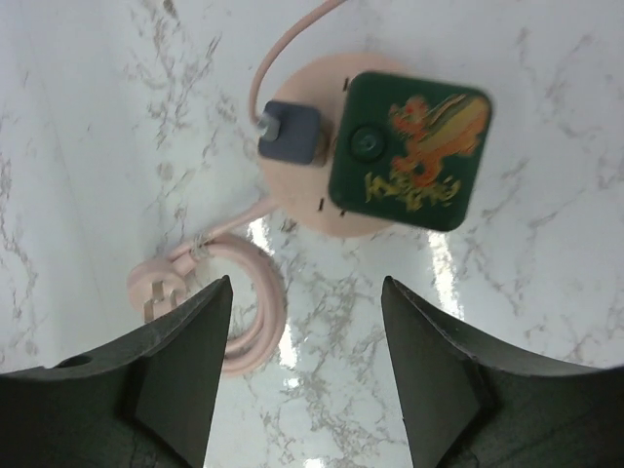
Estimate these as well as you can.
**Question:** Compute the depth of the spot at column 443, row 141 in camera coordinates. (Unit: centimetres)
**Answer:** The depth is 14.4cm.

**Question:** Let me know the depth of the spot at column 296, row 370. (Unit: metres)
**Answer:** About 0.265m from the camera.

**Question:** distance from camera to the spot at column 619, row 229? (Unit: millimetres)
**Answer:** Somewhere near 212mm.

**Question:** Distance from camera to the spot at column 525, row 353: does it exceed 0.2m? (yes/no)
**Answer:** no

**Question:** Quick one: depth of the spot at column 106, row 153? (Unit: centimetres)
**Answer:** About 27.2cm from the camera.

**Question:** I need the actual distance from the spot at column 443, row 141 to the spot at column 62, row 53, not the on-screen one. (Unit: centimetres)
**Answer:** About 27.4cm apart.

